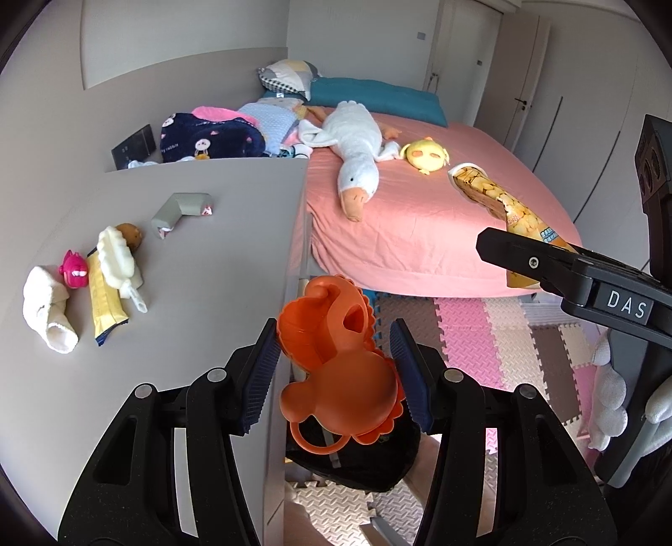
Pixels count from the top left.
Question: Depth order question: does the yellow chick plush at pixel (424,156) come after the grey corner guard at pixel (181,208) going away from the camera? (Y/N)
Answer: Y

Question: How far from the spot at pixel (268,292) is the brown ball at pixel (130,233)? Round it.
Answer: 19 cm

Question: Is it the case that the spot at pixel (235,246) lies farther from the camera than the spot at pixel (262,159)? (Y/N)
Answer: N

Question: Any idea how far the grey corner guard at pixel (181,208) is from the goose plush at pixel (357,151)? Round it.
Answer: 77 cm

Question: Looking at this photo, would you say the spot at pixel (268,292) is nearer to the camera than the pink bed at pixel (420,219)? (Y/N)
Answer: Y

